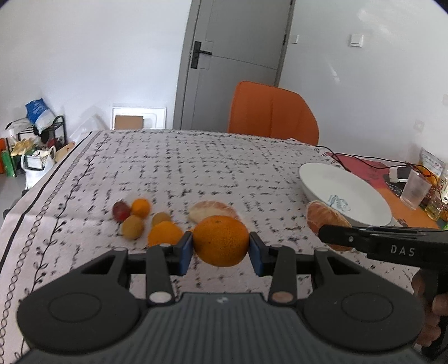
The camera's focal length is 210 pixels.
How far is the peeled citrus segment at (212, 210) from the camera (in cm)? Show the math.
Physical size: about 5.8 cm
Edge pixels: (188, 213), (234, 209)
Size in pixels = sqrt((234 - 188)^2 + (213 - 209)^2) = 46 px
Distance from the camera = focal length * physical size / size in pixels = 210 * 5.8 / 46 = 26.5 cm
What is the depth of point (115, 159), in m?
0.358
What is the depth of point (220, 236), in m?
0.131
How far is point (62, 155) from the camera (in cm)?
128.8
